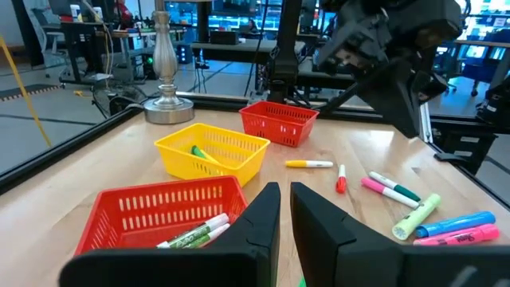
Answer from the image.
The orange highlighter lies roughly 0.34m from the fingertips.
Straight-line range from the fingertips to the green marker at (378, 178): 0.38m.
The sideways correction needed to align the end effector with the yellow basket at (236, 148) is 0.05m to the left.
The axial distance from the jaws to the yellow basket is 0.33m.
